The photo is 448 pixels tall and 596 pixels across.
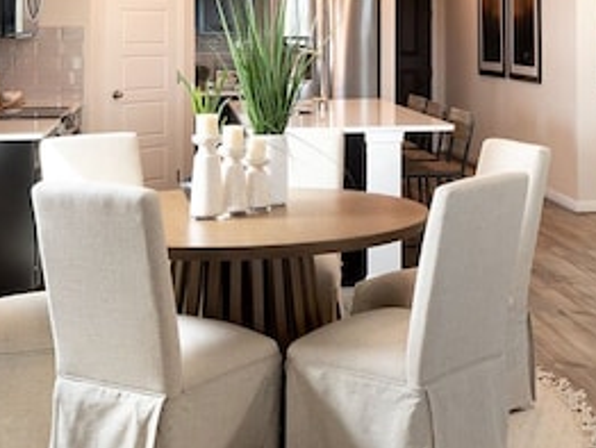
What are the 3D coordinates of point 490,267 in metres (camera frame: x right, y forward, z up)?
(0.53, 2.99, -0.12)

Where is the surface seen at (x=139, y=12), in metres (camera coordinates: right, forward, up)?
(-1.16, 8.04, 1.56)

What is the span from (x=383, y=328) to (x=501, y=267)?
406mm

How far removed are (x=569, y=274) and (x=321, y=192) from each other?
87.7 inches

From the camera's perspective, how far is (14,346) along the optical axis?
11.1ft

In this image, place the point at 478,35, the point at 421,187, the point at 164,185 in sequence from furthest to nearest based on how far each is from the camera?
the point at 478,35, the point at 164,185, the point at 421,187

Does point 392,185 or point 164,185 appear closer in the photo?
point 392,185

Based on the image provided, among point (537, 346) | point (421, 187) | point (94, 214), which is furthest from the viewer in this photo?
point (421, 187)

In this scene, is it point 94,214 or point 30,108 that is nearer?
point 94,214

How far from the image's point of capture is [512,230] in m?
3.04

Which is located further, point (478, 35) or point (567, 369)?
point (478, 35)

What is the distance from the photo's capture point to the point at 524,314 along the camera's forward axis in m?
3.73

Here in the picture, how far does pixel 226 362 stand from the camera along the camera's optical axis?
10.1 ft

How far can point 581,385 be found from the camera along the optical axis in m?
4.08

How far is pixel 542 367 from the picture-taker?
431cm

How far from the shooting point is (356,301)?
386cm

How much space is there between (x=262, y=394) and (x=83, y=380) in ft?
1.70

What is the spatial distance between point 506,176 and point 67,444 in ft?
4.48

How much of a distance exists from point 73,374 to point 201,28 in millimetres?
6010

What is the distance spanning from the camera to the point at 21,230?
211 inches

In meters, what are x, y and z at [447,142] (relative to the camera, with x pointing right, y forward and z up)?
(0.98, 7.08, 0.53)

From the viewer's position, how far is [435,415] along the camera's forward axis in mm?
2925

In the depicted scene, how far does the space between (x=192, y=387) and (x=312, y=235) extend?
60cm
